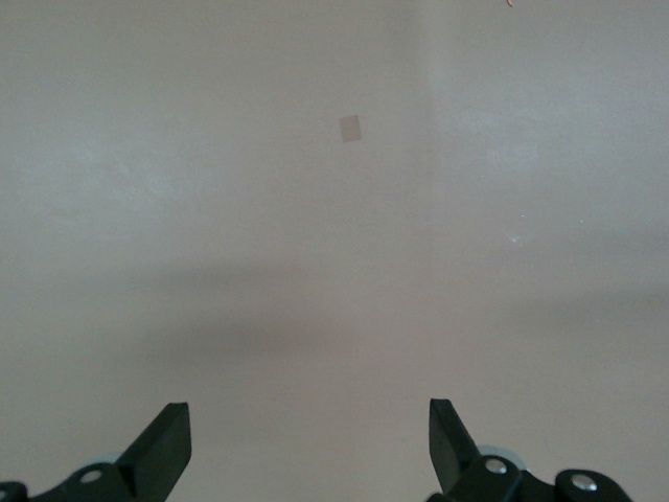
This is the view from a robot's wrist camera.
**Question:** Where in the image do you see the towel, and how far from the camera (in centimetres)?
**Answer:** Not in the image

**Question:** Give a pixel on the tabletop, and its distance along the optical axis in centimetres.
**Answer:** (335, 263), 51.9 cm

